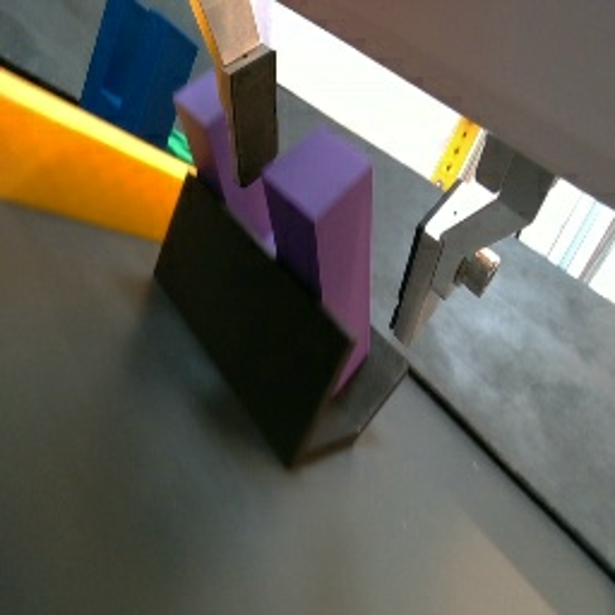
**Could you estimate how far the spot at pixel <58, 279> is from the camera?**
15.8 centimeters.

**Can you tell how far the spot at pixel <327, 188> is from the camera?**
13.4 centimeters.

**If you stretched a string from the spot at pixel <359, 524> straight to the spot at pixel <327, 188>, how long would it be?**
10.0 centimeters.

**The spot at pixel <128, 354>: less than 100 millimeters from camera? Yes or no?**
No.

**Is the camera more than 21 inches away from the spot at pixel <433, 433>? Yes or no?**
No.

